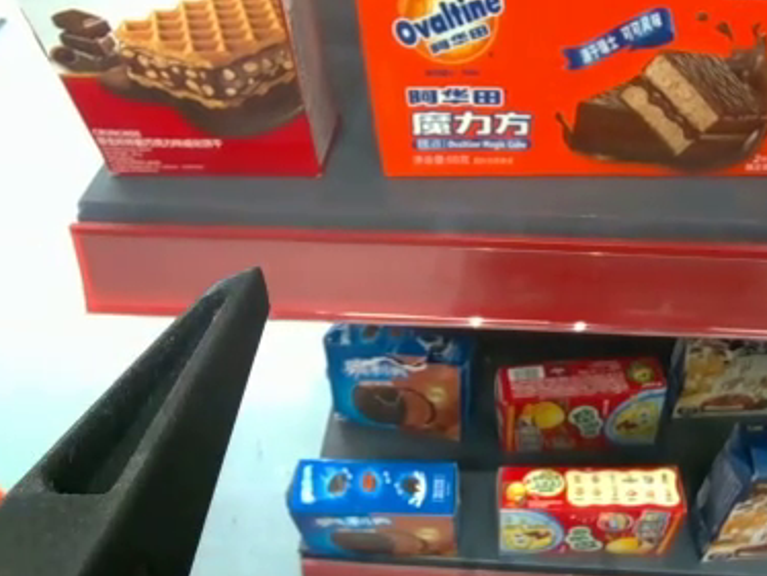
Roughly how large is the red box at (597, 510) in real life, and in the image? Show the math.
True span ≈ 14.2 cm
Endpoints: (501, 512), (686, 510)
Span in the image = √((686 - 501)² + (512 - 510)²) = 185 px
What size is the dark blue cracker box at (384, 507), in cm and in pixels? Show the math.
True span ≈ 13.0 cm
Endpoints: (290, 507), (456, 507)
Span in the image = 456 - 290 = 166 px
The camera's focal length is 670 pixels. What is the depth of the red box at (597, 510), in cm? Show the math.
Distance = focal length × true span / span in the image = 670 × 14.2 / 185 = 51.4 cm
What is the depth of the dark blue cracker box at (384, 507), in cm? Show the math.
Distance = focal length × true span / span in the image = 670 × 13.0 / 166 = 52.5 cm
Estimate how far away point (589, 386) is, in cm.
58.0
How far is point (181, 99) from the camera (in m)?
0.254
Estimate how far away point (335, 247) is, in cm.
26.4
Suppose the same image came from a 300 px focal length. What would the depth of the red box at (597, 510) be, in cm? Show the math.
Distance = focal length × true span / span in the image = 300 × 14.2 / 185 = 23.0 cm
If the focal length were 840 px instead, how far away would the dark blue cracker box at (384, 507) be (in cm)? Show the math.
Distance = focal length × true span / span in the image = 840 × 13.0 / 166 = 65.8 cm
